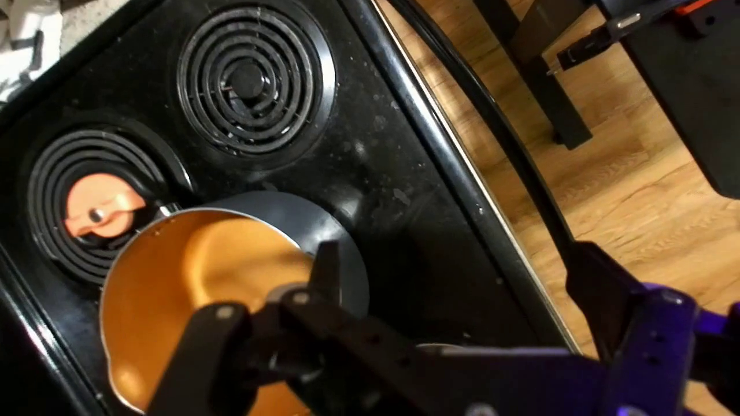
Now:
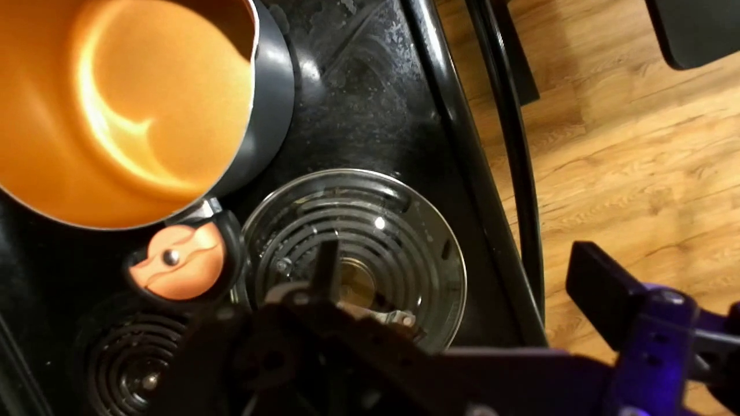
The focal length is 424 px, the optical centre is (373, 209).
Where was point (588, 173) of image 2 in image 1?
[660, 198]
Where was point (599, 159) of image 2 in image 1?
[669, 182]
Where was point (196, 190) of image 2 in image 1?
hidden
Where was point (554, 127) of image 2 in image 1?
[613, 159]
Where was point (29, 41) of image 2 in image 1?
[156, 279]
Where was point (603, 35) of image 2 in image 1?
hidden
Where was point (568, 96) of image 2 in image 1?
[621, 125]
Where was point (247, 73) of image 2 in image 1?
hidden
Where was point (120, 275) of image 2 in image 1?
out of view
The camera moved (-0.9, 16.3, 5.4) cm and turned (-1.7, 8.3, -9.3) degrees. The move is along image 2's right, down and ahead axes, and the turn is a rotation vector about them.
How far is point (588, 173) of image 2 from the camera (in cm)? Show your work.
Same point in image 1: (660, 198)
Lens distortion: small
Without the rotation = (660, 198) rotated by (1.7, -8.3, 9.3) degrees = (577, 225)
Parallax in y = 225 - 173 = 52 px
Pixels from centre = 225 - 209 = 16 px
Depth = (focal length × move down - pixels from centre × move ahead) / parallax = (424 × 16.3 - 16 × 5.4) / 52 = (6911.2 - 86.4) / 52 = 6824.8 / 52 = 131.2 cm
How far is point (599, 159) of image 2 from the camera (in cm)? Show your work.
Same point in image 1: (669, 182)
Lens distortion: small
Without the rotation = (669, 182) rotated by (1.7, -8.3, 9.3) degrees = (587, 212)
Parallax in y = 212 - 159 = 53 px
Pixels from centre = 212 - 209 = 3 px
Depth = (focal length × move down - pixels from centre × move ahead) / parallax = (424 × 16.3 - 3 × 5.4) / 53 = (6911.2 - 16.2) / 53 = 6895 / 53 = 130.1 cm
